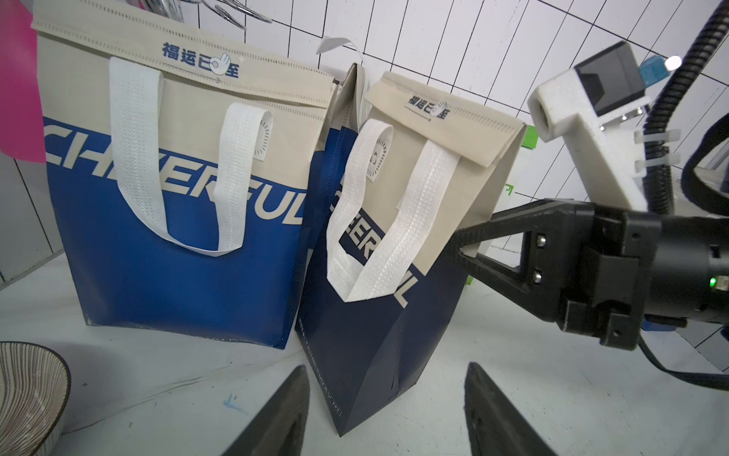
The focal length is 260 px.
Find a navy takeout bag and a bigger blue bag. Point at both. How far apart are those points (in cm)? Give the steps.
Navy takeout bag: pixel (375, 316), depth: about 18.6 cm
Bigger blue bag: pixel (158, 257), depth: about 19.1 cm
Gap across the image: about 16.8 cm
Depth gap = 19.1 - 18.6 = 0.5 cm
Total distance = sqrt(gap across the image^2 + depth gap^2) = sqrt(16.8^2 + 0.5^2) = 16.8 cm
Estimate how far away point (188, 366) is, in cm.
23.5
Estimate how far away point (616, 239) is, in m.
0.129
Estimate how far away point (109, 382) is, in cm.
20.9
